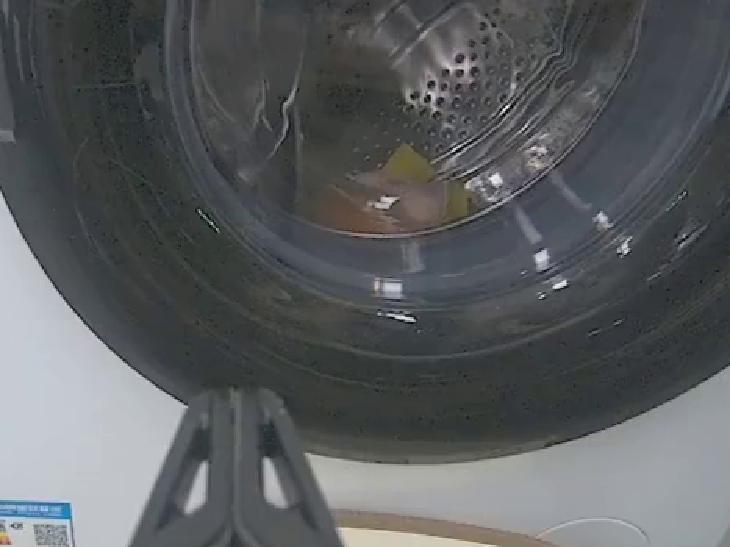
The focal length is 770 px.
Operator: Give me the depth of the spot at 532,191. No need to be exact. Tell me briefly.
Robot: I'd estimate 0.51 metres.
Operator: Does this frame include the washing machine door? Yes or no?
Robot: yes
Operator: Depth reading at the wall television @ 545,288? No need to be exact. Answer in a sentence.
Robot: I don't see the wall television anywhere in the frame.
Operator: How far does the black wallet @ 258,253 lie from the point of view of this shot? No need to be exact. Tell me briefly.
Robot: I can't find the black wallet in this picture.
